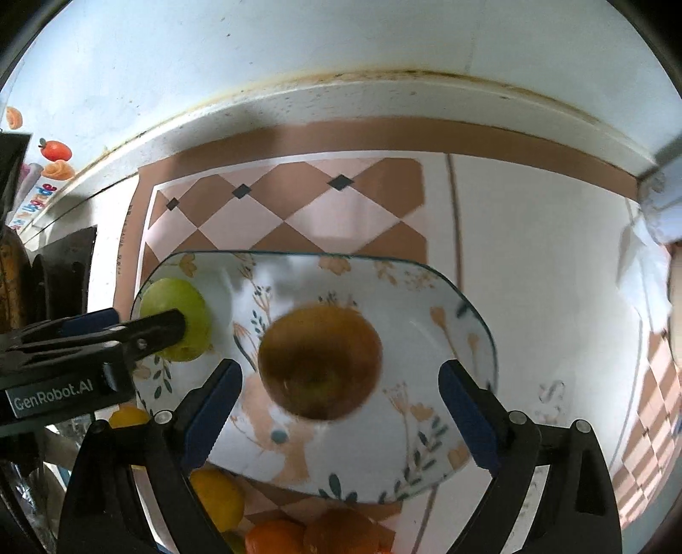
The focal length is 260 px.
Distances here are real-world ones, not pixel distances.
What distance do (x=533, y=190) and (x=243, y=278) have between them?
9.09 inches

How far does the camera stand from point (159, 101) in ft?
0.473

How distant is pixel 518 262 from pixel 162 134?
32.6 centimetres

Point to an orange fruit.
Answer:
(275, 537)

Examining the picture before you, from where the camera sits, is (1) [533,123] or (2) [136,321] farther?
(1) [533,123]

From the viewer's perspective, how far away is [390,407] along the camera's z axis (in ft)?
0.507

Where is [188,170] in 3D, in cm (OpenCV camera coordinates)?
(-14.8, -11.8, 21.0)

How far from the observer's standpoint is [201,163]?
0.208 meters

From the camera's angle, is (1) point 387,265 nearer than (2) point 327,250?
Yes

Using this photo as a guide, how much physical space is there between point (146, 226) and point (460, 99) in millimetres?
309

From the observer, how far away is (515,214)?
0.158m

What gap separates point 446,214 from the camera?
0.167m

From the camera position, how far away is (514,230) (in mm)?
157

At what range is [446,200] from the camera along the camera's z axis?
16.8 cm

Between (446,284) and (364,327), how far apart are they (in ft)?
0.185

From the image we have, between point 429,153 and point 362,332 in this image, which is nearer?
point 362,332

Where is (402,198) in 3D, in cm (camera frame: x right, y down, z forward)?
(4.5, -6.3, 17.4)

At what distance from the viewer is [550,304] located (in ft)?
0.484

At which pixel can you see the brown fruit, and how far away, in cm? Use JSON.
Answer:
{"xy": [321, 361], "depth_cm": 10.8}
